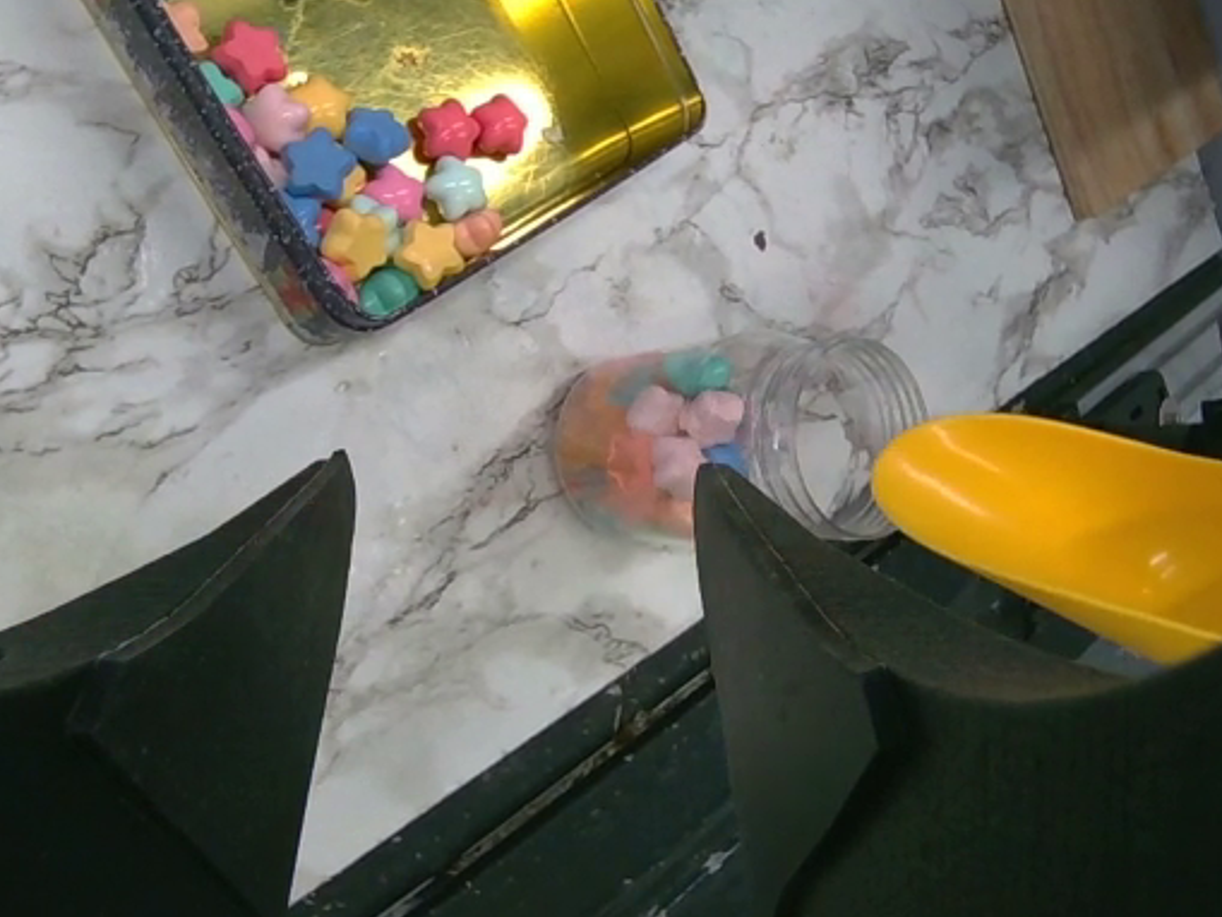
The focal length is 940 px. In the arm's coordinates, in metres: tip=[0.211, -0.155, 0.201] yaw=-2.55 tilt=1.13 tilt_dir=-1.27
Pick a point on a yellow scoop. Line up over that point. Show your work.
Yellow scoop: at (1167, 550)
Going straight down, the gripper lands at: (245, 505)
Gap right in the image ≈ 0.216 m
Gap up in the image ≈ -0.015 m
Image right, in the arm's axes = (cos(yaw), sin(yaw)) = (cos(-2.55), sin(-2.55)) = (-0.830, -0.558)
Image up, in the arm's axes = (-sin(yaw), cos(yaw)) = (0.558, -0.830)
Move = gap right × image right + gap up × image up = 0.216 × (-0.830, -0.558) + (-0.015) × (0.558, -0.830) = (-0.188, -0.108) m
Goal = tip + move = (0.211, -0.155) + (-0.188, -0.108) = (0.023, -0.263) m
Length of the move = √((-0.188)² + (-0.108)²) = 0.217 m
Lined up already (within 0.02 m)? 0.217 ≥ 0.02, so no
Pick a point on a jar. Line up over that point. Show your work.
Jar: at (822, 402)
Going straight down, the gripper lands at: (245, 505)
Gap right in the image ≈ 0.136 m
Gap up in the image ≈ 0.029 m
Image right, in the arm's axes = (cos(yaw), sin(yaw)) = (cos(-2.55), sin(-2.55)) = (-0.830, -0.558)
Image up, in the arm's axes = (-sin(yaw), cos(yaw)) = (0.558, -0.830)
Move = gap right × image right + gap up × image up = 0.136 × (-0.830, -0.558) + 0.029 × (0.558, -0.830) = (-0.097, -0.100) m
Goal = tip + move = (0.211, -0.155) + (-0.097, -0.100) = (0.114, -0.255) m
Length of the move = √((-0.097)² + (-0.100)²) = 0.139 m
Lined up already (within 0.02 m)? 0.139 ≥ 0.02, so no
